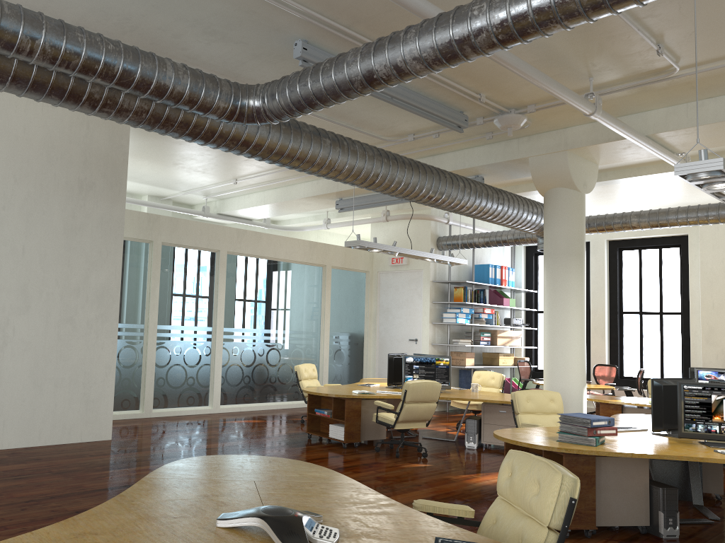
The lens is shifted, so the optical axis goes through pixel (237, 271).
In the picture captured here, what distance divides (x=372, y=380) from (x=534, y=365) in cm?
585

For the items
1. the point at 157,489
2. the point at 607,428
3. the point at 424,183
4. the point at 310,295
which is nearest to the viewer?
the point at 157,489

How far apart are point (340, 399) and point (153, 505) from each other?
631 centimetres

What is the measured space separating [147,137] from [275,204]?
3.96 m

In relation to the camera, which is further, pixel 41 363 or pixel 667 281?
pixel 667 281

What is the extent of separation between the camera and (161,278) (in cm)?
1107

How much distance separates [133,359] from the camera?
1064 centimetres

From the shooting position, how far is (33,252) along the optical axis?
26.2ft

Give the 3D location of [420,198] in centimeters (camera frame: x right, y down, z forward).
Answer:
(234, -94, 803)

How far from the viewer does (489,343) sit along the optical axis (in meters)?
13.9

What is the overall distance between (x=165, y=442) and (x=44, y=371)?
1.88m

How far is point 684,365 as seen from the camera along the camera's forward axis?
1304 centimetres

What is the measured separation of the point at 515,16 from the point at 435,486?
490cm

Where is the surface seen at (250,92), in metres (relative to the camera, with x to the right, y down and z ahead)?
(0.11, -1.52, 5.33)

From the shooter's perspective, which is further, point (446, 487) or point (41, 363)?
point (41, 363)

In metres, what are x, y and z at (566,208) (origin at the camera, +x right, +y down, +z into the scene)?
(4.50, -0.86, 8.56)

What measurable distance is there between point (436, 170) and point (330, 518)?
609cm

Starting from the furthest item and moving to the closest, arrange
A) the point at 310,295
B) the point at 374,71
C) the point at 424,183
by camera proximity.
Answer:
the point at 310,295 > the point at 424,183 > the point at 374,71

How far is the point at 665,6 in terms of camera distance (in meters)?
5.26

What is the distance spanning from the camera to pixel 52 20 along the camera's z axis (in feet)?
14.1

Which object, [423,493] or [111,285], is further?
[111,285]

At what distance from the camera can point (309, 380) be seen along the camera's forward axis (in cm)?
1089

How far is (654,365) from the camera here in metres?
18.8
